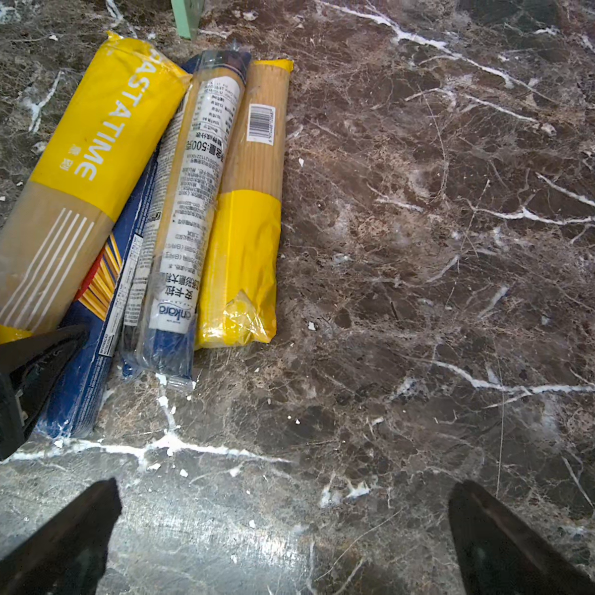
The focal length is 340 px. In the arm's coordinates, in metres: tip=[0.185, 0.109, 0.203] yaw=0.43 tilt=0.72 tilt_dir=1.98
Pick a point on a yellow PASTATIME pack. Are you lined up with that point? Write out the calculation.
Yellow PASTATIME pack: at (109, 131)
Where the gripper would land if lowered vertically: (273, 431)
Error right in the image: about -0.131 m
Error up in the image: about 0.218 m
Image right, in the arm's axes = (cos(yaw), sin(yaw)) = (cos(0.43), sin(0.43)) = (0.909, 0.417)
Image up, in the arm's axes = (-sin(yaw), cos(yaw)) = (-0.417, 0.909)
Move = error right * image right + error up * image up = -0.131 * (0.909, 0.417) + 0.218 * (-0.417, 0.909) = (-0.210, 0.144) m
Goal = tip + move = (0.185, 0.109) + (-0.210, 0.144) = (-0.025, 0.253) m
Length of the move = sqrt((-0.210)^2 + 0.144^2) = 0.255 m
Lined up (within 0.02 m)? 0.255 >= 0.02, so no
